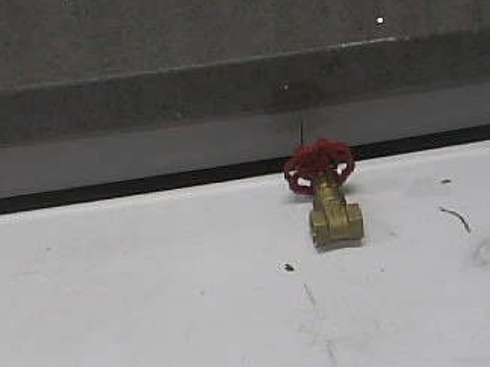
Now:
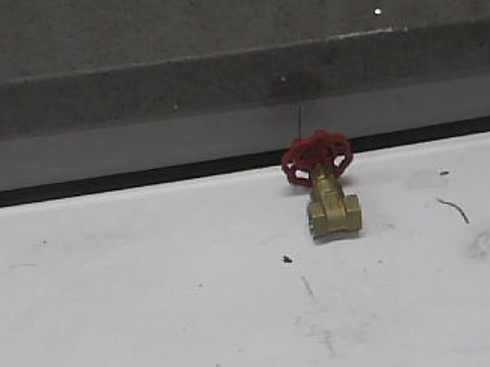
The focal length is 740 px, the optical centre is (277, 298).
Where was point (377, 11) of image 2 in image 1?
[379, 20]
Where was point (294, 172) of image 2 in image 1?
[296, 180]
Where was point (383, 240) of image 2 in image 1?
[385, 249]
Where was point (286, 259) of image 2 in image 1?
[288, 267]
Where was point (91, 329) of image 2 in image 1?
[94, 337]
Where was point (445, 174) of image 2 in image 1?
[447, 182]
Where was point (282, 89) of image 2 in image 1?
[284, 98]
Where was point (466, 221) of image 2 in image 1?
[468, 230]
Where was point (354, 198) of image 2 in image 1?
[356, 207]
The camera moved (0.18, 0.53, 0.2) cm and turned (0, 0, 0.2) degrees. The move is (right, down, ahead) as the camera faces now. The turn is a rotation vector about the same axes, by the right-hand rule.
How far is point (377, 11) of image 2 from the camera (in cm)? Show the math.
Same point in image 1: (379, 20)
Lens distortion: small
Without the rotation = (379, 20) rotated by (0, 0, -0.2) degrees = (378, 20)
Shift in y = 20 - 11 = 9 px, too small to triangulate
Depth by eye ≈ 53.2 cm
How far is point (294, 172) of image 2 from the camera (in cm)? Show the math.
Same point in image 1: (296, 180)
Lens distortion: small
Without the rotation = (296, 180) rotated by (0, 0, -0.2) degrees = (296, 180)
Shift in y = 180 - 172 = 8 px, too small to triangulate
Depth by eye ≈ 53.1 cm
